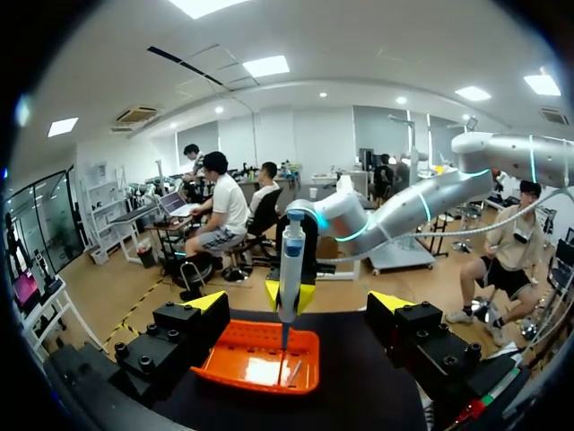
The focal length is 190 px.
Query: Which of the spot at (266,139) and the spot at (237,234) is at the greater distance from the camera?
Result: spot at (266,139)
Query: Which of the spot at (259,272) and the spot at (372,373) is at the greater distance from the camera?
Result: spot at (259,272)
Query: Which of the spot at (291,258) and the spot at (282,109) is at the greater distance from the camera?
Result: spot at (282,109)
Query: How far back from the lens is the spot at (308,105)? [feet] Digits only.
Result: 13.9
Query: distance from the spot at (372,373) to the spot at (308,105)? [feet] Digits only.
Result: 17.1
